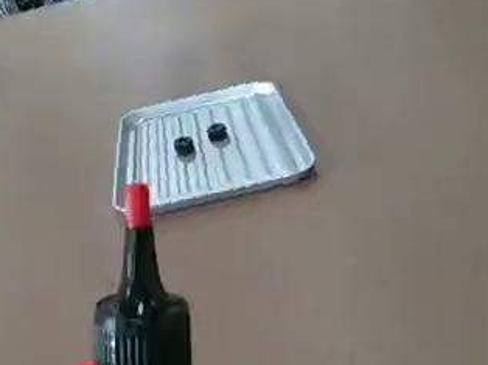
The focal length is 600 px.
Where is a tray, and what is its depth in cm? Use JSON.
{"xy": [264, 154], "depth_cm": 61.5}
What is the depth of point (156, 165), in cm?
65.0
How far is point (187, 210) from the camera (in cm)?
56.5
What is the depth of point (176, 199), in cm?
56.7
